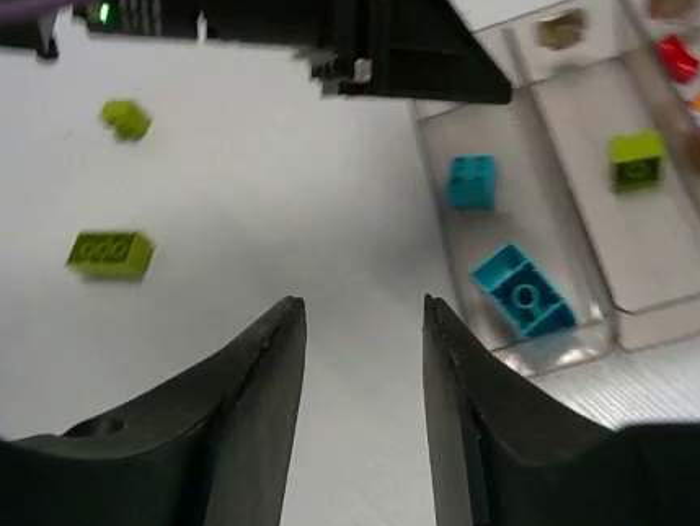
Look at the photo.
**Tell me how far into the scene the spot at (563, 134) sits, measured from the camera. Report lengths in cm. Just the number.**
45.1

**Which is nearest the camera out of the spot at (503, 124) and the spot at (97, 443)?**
spot at (97, 443)

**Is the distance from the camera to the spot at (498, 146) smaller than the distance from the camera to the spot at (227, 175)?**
Yep.

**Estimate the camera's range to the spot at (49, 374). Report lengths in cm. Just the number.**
51.8

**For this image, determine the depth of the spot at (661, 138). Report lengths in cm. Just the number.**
41.3

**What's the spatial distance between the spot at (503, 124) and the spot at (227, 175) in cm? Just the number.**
23.4

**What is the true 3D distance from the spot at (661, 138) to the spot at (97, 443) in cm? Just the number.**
43.0

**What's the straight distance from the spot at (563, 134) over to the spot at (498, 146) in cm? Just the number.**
4.7

